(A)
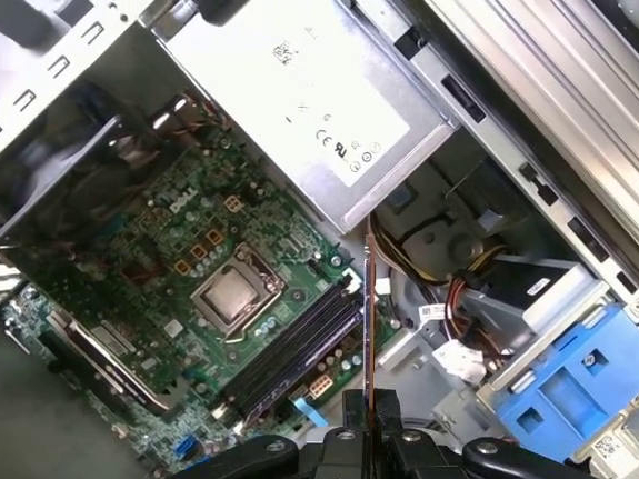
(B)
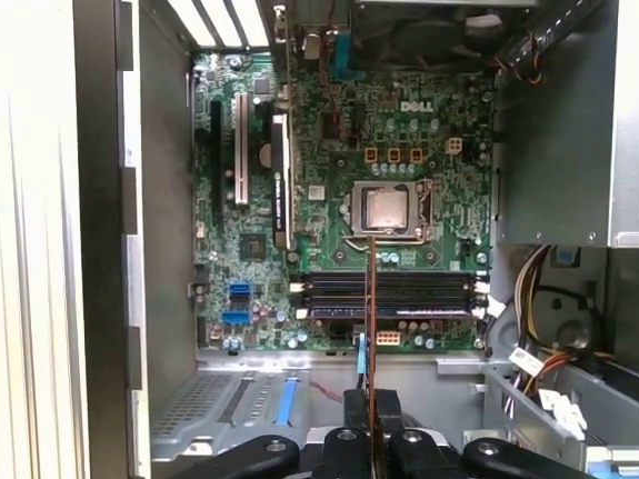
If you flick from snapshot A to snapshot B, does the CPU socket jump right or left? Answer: Right
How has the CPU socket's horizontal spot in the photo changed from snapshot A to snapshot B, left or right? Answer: Right
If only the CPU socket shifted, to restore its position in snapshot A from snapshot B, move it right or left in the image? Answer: Left
